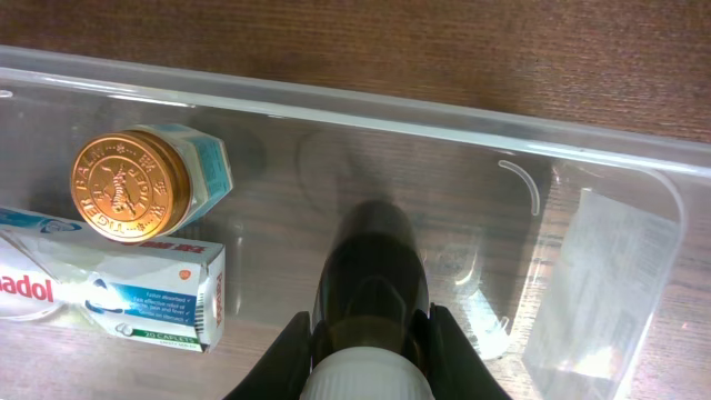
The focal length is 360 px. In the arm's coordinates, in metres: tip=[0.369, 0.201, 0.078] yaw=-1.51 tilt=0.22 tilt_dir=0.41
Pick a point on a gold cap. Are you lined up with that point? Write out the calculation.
Gold cap: pixel (131, 193)
Going straight down, the gripper lands at: (366, 231)
Offset right in the picture ≈ -0.079 m
Offset up in the picture ≈ 0.029 m
Picture right, in the arm's axes = (cos(yaw), sin(yaw)) = (cos(-1.51), sin(-1.51)) = (0.061, -0.998)
Picture up, in the arm's axes = (-sin(yaw), cos(yaw)) = (0.998, 0.061)
Move = offset right × picture right + offset up × picture up = -0.079 × (0.061, -0.998) + 0.029 × (0.998, 0.061) = (0.024, 0.081) m
Target = tip + move = (0.369, 0.201) + (0.024, 0.081) = (0.393, 0.282) m
Distance to move = √(0.024² + 0.081²) = 0.084 m
Lined up (within 0.02 m)? 0.084 ≥ 0.02, so no
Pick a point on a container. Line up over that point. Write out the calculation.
Container: pixel (557, 209)
Going straight down, the gripper lands at: (366, 231)
Offset right in the picture ≈ 0.090 m
Offset up in the picture ≈ 0.015 m
Picture right, in the arm's axes = (cos(yaw), sin(yaw)) = (cos(-1.51), sin(-1.51)) = (0.061, -0.998)
Picture up, in the arm's axes = (-sin(yaw), cos(yaw)) = (0.998, 0.061)
Move = offset right × picture right + offset up × picture up = 0.090 × (0.061, -0.998) + 0.015 × (0.998, 0.061) = (0.020, -0.089) m
Target = tip + move = (0.369, 0.201) + (0.020, -0.089) = (0.389, 0.112) m
Distance to move = √(0.020² + (-0.089)²) = 0.091 m
Lined up already (within 0.02 m)? 0.091 ≥ 0.02, so no
